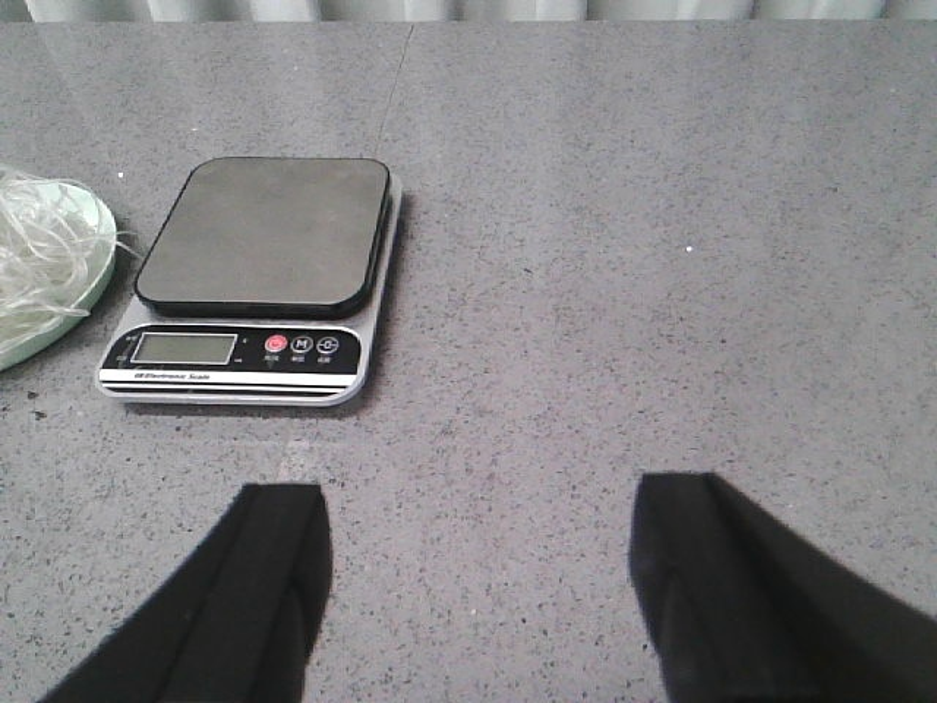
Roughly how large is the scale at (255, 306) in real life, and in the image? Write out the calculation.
Real span ≈ 14.2 cm
Opposite edges: (137, 278), (384, 283)
Apparent span = sqrt((384 - 137)^2 + (283 - 278)^2) = 247 px
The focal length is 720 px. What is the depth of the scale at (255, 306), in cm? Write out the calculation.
Distance = focal length * real span / apparent span = 720 * 14.2 / 247 = 41.4 cm
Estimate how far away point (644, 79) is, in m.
0.628
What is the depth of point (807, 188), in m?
0.515
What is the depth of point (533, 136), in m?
0.574
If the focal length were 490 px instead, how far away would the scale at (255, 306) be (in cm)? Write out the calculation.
Distance = focal length * real span / apparent span = 490 * 14.2 / 247 = 28.2 cm
